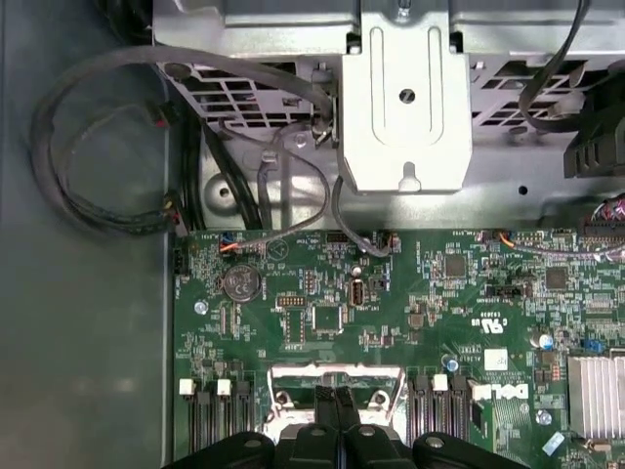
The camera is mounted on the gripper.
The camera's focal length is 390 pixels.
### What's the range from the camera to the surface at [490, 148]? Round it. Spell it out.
twenty-four centimetres

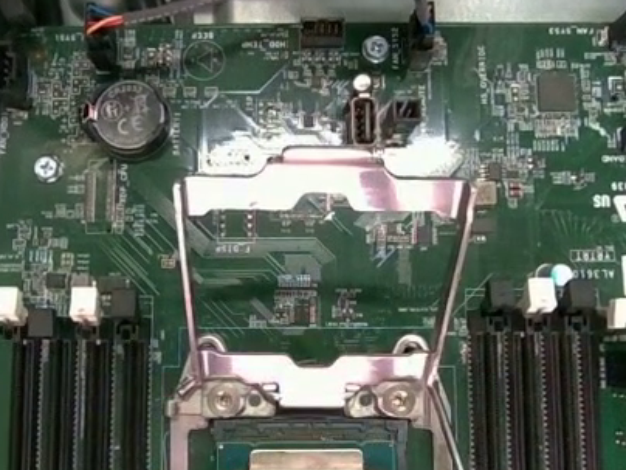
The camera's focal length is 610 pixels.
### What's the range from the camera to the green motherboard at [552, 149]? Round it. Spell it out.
eighteen centimetres

